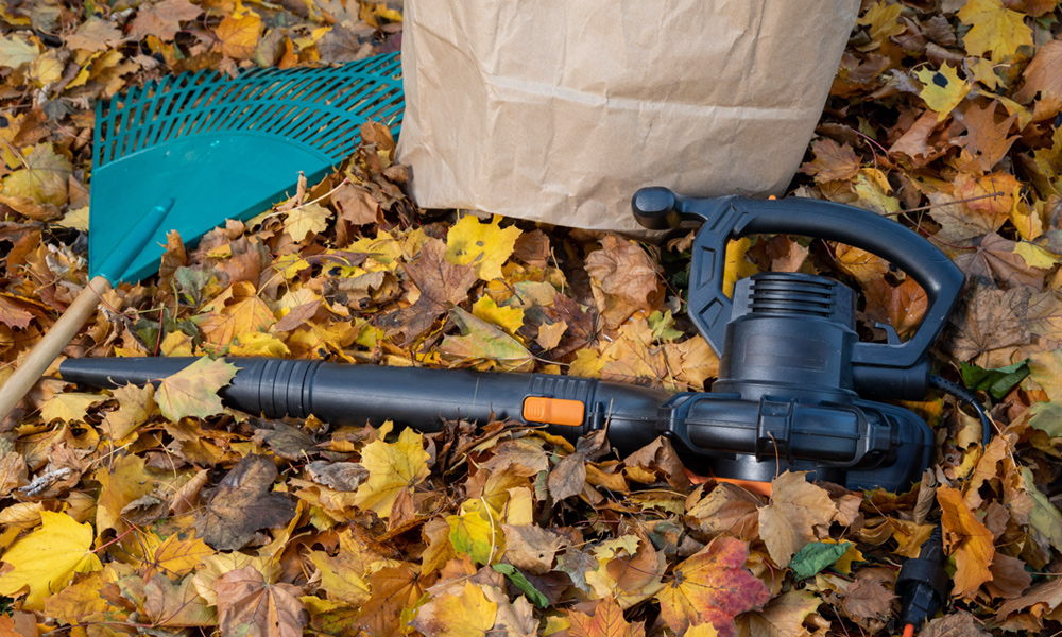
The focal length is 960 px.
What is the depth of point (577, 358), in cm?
103.6
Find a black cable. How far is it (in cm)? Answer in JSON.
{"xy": [965, 399], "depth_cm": 91.8}
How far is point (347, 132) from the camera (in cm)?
122.4
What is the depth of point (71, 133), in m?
1.29
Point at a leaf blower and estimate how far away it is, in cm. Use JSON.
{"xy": [716, 430], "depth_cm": 85.6}
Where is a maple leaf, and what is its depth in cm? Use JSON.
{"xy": [965, 543], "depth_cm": 82.1}
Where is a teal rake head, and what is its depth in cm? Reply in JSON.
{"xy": [226, 144], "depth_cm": 124.0}
